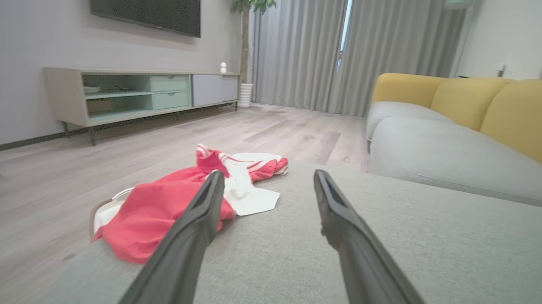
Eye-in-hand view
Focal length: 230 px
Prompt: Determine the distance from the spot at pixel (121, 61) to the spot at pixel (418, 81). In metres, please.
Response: 2.96m

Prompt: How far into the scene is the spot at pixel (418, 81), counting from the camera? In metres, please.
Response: 2.49m

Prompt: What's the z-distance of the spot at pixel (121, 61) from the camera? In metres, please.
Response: 1.93m

